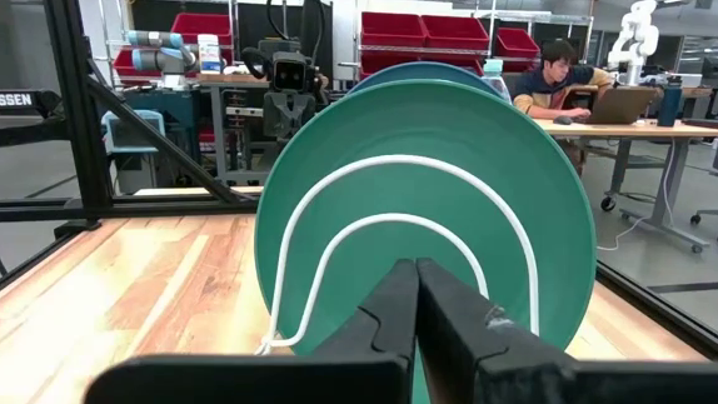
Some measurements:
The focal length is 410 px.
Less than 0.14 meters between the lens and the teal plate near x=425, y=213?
no

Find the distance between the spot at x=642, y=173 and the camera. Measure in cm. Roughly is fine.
314 centimeters

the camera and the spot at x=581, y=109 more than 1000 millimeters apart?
yes

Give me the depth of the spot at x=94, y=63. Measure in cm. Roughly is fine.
67 centimeters

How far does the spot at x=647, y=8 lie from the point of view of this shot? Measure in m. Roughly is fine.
2.67 meters

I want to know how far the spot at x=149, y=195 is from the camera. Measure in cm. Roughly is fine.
78 centimeters

